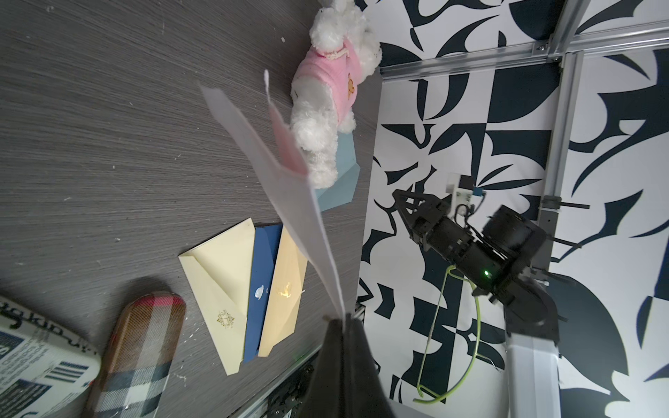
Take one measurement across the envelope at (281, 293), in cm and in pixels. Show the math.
True size ≈ 5.6 cm
Endpoints: (270, 291), (301, 297)
Apparent size = √((301 − 270)² + (297 − 291)²) = 32 px
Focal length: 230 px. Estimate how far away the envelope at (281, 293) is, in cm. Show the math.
Depth = focal length × true size / apparent size = 230 × 5.6 / 32 = 40.2 cm
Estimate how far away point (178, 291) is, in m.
0.30
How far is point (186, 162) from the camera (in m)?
0.29
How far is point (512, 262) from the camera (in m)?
0.35
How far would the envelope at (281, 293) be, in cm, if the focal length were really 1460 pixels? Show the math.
Depth = focal length × true size / apparent size = 1460 × 5.6 / 32 = 255.5 cm
